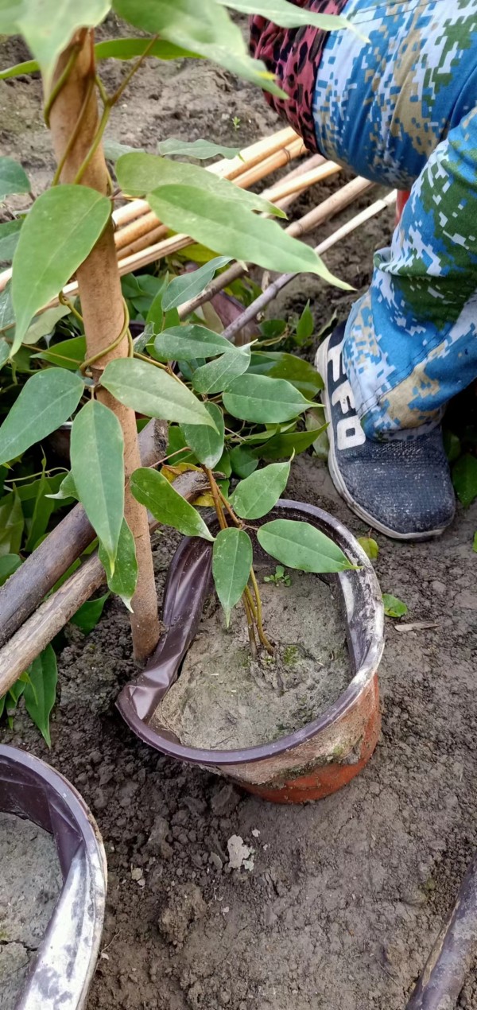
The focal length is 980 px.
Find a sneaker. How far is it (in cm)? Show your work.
Position in the image: (382, 467)
Opposite edges: (316, 358), (432, 535)
Apparent size = sqrt((432 - 316)^2 + (535 - 358)^2) = 212 px
Physical size: about 21.0 cm
Distance from the camera = focal length * physical size / apparent size = 980 * 21.0 / 212 = 97.1 cm
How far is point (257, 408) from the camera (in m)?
0.629
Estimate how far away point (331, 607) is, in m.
0.765
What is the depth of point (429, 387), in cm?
90.6
